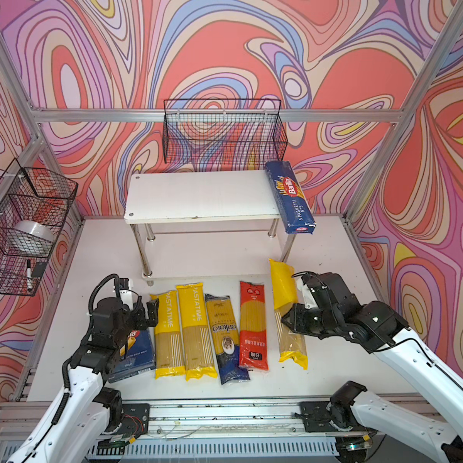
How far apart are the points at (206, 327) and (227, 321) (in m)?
0.070
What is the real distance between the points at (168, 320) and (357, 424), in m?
0.552
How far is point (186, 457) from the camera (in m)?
0.698
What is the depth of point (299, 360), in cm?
67.4
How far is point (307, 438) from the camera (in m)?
0.730
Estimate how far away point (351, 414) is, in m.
0.641
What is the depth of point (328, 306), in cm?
56.6
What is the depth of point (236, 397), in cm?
79.6
